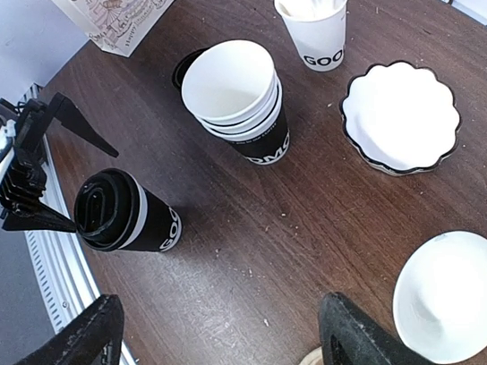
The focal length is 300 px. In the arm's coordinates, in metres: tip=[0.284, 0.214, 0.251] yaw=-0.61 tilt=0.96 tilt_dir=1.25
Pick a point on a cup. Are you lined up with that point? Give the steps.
Cup: at (317, 38)
Spot straight below the gripper: (304, 299)
Error right in the picture ≈ 0.065 m
Error up in the picture ≈ 0.275 m
Picture right, in the arm's axes = (cos(yaw), sin(yaw)) = (cos(-0.61), sin(-0.61)) = (0.820, -0.573)
Picture up, in the arm's axes = (-sin(yaw), cos(yaw)) = (0.573, 0.820)
Move = error right × picture right + error up × picture up = 0.065 × (0.820, -0.573) + 0.275 × (0.573, 0.820) = (0.211, 0.188) m
Target = tip + move = (0.284, 0.214) + (0.211, 0.188) = (0.495, 0.402) m
Distance to move = √(0.211² + 0.188²) = 0.283 m
Lined up (within 0.02 m)? 0.283 ≥ 0.02, so no
